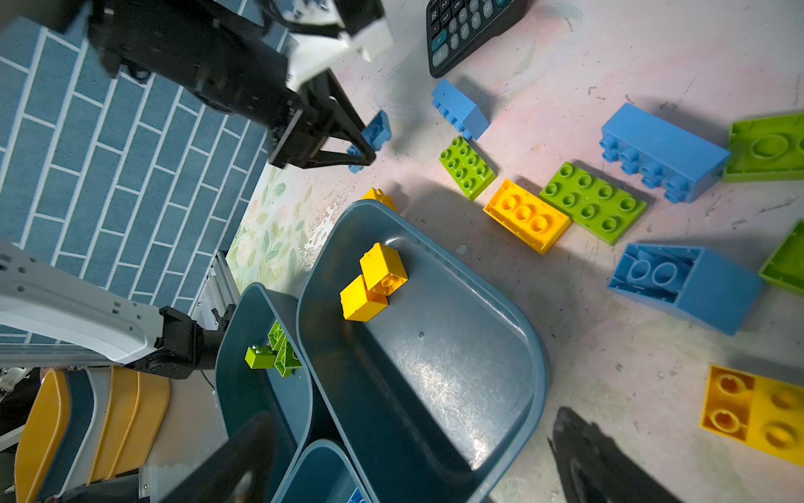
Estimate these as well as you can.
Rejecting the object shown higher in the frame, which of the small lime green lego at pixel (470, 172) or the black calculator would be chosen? The small lime green lego
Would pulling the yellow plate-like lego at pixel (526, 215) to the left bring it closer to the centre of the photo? Yes
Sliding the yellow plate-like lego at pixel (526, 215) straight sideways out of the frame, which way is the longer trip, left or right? Left
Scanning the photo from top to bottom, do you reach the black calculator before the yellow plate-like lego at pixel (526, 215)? Yes
